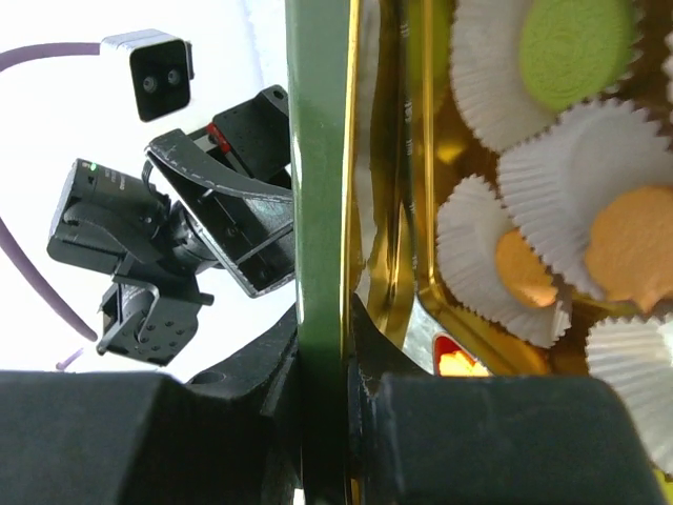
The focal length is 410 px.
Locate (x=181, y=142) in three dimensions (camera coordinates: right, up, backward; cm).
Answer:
(-8.7, 5.7, -21.9)

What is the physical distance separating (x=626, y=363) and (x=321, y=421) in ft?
0.436

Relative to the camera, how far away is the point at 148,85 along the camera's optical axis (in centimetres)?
23.5

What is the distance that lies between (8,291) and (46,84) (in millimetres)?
307

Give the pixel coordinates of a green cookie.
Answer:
(576, 42)

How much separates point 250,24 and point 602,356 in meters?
0.602

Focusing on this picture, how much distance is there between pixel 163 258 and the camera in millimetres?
313

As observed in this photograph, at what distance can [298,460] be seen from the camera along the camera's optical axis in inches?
3.46

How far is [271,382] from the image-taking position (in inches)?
2.87

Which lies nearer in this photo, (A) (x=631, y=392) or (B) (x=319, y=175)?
(B) (x=319, y=175)

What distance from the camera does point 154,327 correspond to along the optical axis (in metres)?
0.325

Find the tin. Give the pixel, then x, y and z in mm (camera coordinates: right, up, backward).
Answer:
[415,179], at (41, 41, -238)

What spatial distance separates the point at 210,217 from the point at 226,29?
49.8 cm

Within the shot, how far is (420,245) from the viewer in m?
0.252

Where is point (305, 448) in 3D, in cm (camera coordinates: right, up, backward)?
(-0.9, -4.5, -9.3)

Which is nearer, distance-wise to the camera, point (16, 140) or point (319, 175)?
point (319, 175)

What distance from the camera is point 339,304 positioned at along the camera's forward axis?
3.53 inches

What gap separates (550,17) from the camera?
0.163 m

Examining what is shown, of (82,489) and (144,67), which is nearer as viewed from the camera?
(82,489)
